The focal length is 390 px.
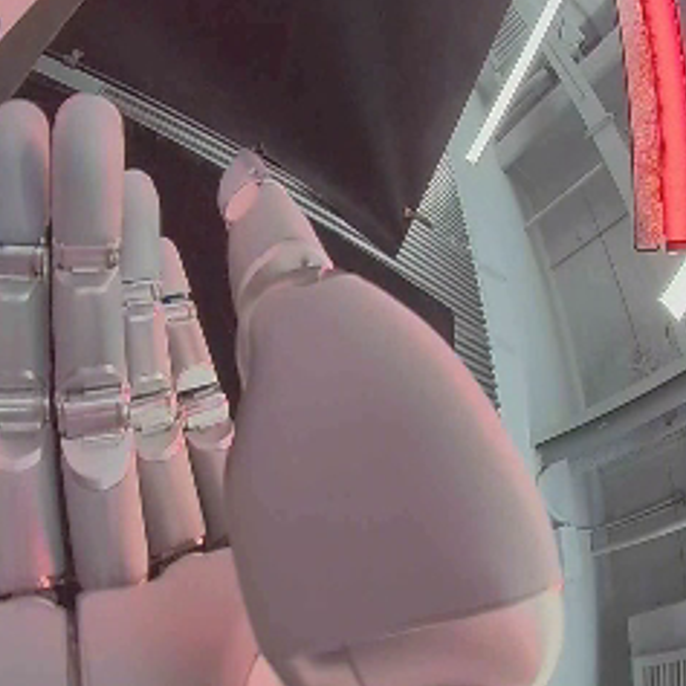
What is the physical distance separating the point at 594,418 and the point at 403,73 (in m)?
1.489

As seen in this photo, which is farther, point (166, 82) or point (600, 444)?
point (600, 444)

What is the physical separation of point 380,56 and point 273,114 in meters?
0.384

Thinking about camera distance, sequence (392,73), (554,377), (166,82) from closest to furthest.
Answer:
(166,82) < (392,73) < (554,377)

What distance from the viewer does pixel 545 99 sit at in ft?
9.010

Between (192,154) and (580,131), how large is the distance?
2.986 metres

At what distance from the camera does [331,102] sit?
115.7 centimetres

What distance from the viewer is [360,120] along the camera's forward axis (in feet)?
4.018

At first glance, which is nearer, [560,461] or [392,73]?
[392,73]

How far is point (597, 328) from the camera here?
235.4 cm

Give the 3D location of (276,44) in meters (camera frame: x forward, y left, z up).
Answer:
(1.000, 0.177, 0.702)

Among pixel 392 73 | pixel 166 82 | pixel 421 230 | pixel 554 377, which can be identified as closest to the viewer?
pixel 166 82

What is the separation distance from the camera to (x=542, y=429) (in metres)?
1.810

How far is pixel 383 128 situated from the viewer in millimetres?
1273

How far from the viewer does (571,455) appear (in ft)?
5.554

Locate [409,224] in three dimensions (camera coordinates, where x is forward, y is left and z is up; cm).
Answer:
(150.9, -26.8, 37.0)

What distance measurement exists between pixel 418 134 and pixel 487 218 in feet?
3.582

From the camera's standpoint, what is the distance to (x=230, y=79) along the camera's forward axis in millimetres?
1000

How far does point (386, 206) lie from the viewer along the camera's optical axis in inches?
57.00

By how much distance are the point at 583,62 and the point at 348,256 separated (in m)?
2.909

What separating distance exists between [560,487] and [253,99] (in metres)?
1.865

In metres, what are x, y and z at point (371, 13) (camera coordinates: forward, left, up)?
(1.040, -0.116, 0.810)

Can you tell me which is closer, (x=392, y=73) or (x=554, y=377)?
(x=392, y=73)
